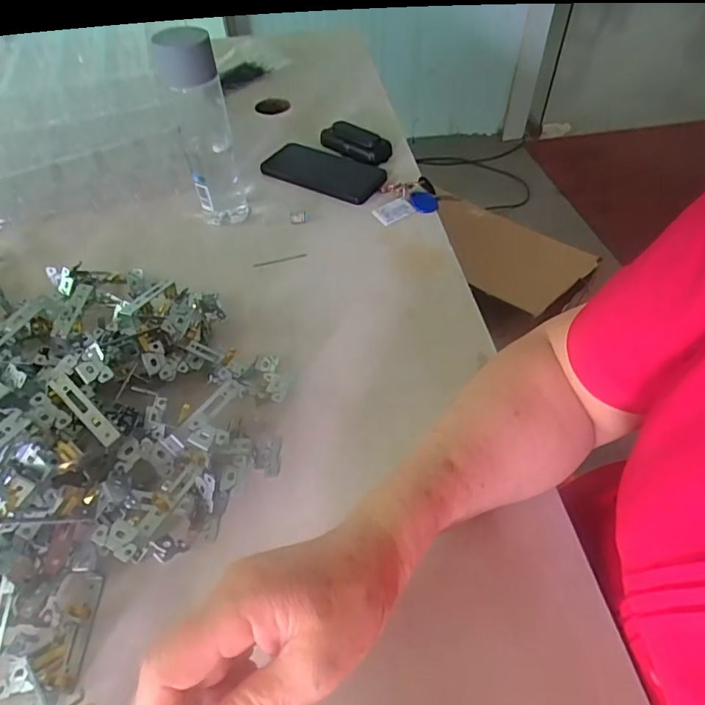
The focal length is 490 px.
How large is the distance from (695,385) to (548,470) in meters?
0.136

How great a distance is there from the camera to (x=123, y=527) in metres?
0.324

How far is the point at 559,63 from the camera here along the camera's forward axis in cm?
221.3

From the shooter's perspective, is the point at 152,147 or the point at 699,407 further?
the point at 152,147

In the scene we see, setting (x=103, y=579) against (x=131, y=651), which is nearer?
(x=131, y=651)

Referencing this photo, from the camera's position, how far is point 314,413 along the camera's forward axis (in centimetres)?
43.9

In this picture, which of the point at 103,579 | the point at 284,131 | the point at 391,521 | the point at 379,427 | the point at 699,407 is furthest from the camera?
the point at 284,131

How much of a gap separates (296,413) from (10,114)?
1.532ft

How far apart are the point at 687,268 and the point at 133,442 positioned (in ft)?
1.269

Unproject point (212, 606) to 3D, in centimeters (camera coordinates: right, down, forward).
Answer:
(-6.4, 11.6, 22.3)

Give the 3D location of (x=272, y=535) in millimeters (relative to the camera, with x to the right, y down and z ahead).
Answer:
(-60, 138, 368)

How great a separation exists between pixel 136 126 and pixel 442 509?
571 mm

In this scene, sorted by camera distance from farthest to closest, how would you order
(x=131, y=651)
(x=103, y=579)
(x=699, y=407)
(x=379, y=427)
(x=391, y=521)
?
(x=379, y=427), (x=103, y=579), (x=131, y=651), (x=391, y=521), (x=699, y=407)

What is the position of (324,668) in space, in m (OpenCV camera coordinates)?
(-0.012, 0.143, 0.222)

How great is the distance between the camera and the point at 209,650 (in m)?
0.219

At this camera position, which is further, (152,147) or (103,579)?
(152,147)

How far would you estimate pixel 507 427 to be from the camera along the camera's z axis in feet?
1.090

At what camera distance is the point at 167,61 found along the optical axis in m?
0.502

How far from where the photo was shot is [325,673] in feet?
0.725

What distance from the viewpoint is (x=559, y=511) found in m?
0.359

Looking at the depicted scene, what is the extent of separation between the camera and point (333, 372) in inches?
18.30

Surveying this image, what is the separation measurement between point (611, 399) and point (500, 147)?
8.510 feet

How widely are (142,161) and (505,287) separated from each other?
1212 mm
